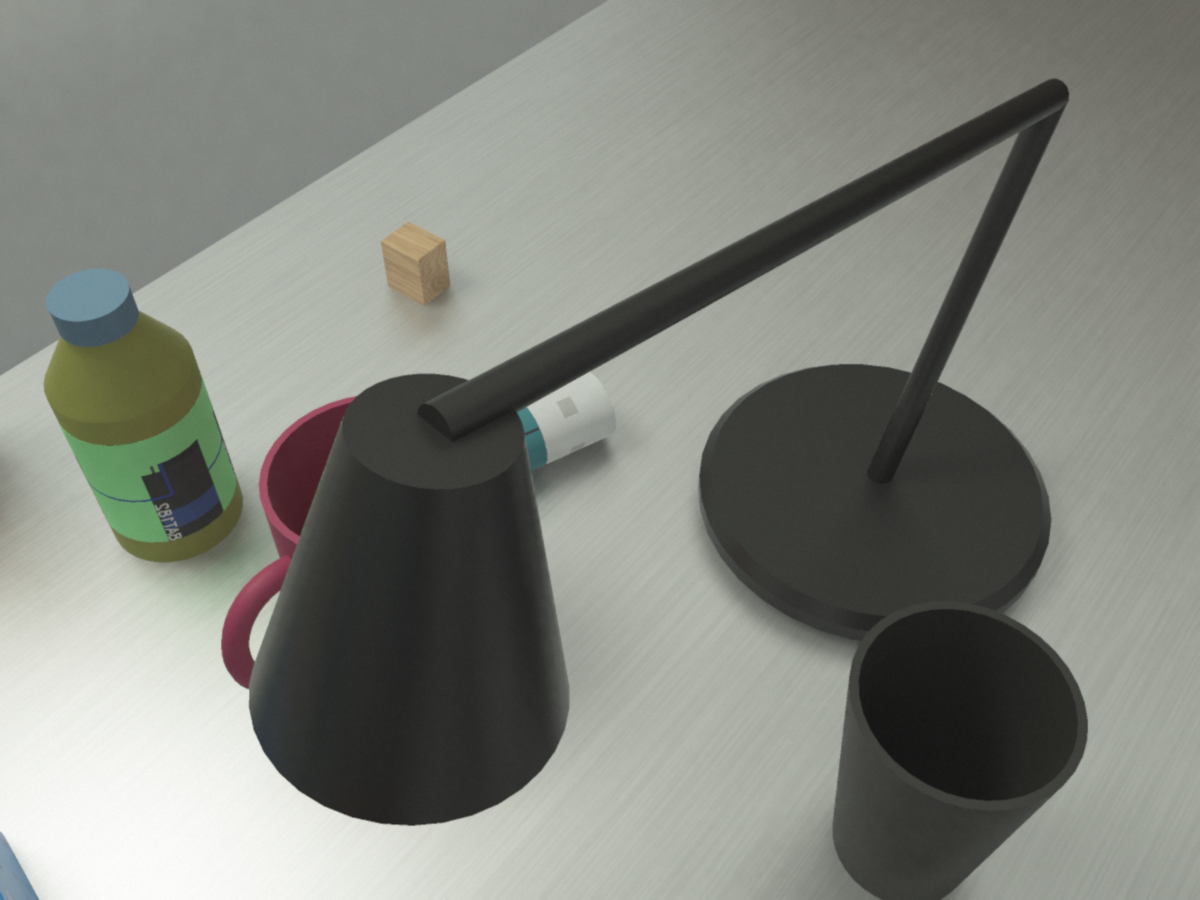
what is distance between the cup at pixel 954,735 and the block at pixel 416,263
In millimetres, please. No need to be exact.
roughly 355 mm
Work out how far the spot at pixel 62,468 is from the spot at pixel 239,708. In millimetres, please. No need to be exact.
roughly 167 mm
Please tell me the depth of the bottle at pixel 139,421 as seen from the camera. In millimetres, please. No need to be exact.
roughly 460 mm
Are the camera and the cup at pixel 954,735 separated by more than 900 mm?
no
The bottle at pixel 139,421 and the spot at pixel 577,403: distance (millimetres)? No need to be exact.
roughly 190 mm
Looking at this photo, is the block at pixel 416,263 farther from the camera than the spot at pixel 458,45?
no
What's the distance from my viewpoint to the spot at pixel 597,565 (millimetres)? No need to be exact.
roughly 525 mm
